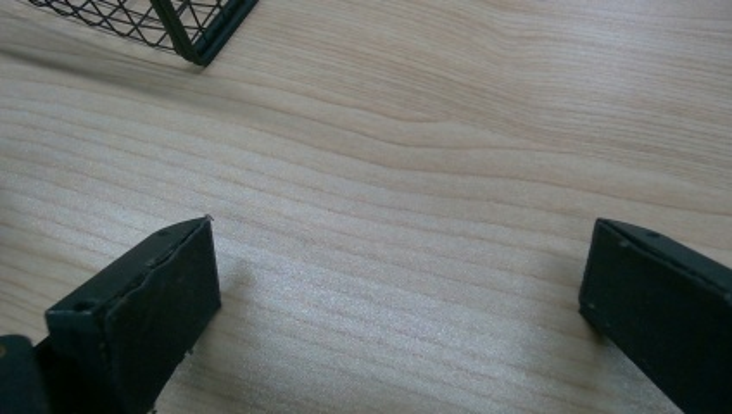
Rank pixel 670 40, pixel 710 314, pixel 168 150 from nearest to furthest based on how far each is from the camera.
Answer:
pixel 710 314 → pixel 168 150 → pixel 670 40

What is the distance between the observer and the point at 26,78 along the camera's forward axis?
0.434 feet

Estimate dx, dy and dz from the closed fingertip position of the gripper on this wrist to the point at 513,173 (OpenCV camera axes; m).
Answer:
(0.036, -0.017, 0.000)

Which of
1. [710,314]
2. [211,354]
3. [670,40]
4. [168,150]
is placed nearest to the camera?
[710,314]

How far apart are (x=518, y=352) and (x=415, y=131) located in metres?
0.069

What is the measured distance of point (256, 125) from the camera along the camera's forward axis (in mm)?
122

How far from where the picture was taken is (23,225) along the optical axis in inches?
4.20

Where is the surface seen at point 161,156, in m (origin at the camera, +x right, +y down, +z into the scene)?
(-0.064, -0.016, 0.117)

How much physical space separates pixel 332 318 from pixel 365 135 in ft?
0.188

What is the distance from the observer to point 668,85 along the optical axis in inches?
5.06

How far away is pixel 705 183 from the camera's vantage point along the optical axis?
0.111 metres

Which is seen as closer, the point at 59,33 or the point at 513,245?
the point at 513,245

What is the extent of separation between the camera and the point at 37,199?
0.110 metres

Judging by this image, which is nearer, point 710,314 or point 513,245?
point 710,314

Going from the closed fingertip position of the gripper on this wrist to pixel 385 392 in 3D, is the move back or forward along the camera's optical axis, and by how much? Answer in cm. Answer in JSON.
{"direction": "back", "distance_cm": 2.6}

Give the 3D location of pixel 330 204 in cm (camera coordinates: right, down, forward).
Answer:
(-1.0, -0.1, 10.9)

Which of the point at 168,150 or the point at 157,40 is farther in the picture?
the point at 157,40

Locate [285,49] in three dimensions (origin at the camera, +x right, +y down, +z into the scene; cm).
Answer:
(-2.9, -5.8, 13.7)

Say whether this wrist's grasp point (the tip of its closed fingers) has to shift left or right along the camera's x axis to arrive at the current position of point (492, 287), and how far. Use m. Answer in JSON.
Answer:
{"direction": "right", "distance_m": 0.024}

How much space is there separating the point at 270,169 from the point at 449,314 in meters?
0.066

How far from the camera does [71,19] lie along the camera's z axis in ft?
0.480

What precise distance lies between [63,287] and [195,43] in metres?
0.087

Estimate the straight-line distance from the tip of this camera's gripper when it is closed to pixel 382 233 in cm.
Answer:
0.9

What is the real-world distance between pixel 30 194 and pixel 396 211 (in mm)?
109

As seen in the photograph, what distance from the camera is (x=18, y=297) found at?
97mm

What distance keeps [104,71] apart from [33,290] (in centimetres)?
7.9

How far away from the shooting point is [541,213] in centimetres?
10.7
